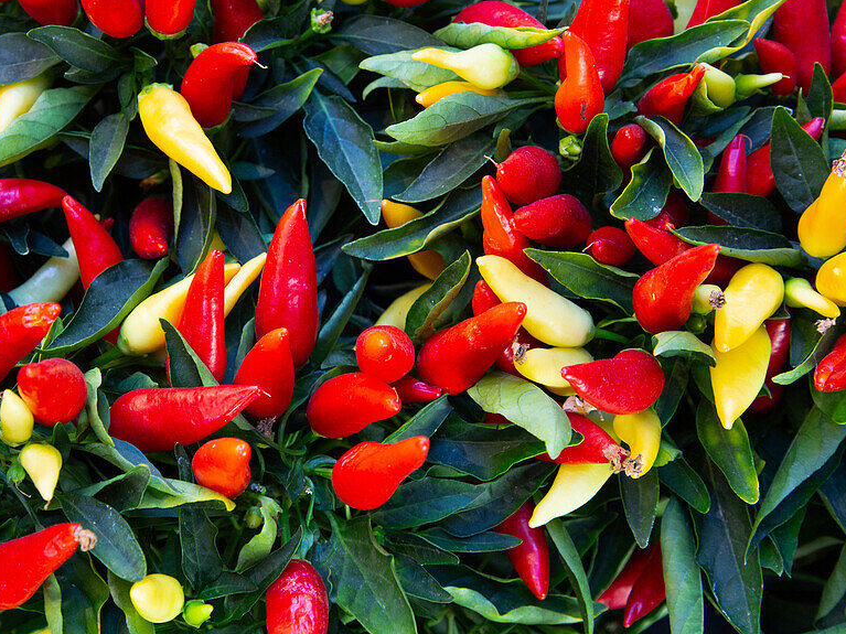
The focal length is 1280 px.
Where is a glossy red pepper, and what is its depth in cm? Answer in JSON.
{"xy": [291, 285], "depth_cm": 31.7}
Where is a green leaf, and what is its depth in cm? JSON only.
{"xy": [524, 408], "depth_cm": 30.4}
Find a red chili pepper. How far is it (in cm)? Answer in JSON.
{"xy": [802, 4], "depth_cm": 34.2}
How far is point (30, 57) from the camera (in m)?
0.342
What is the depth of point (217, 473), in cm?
29.7
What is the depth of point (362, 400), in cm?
30.5
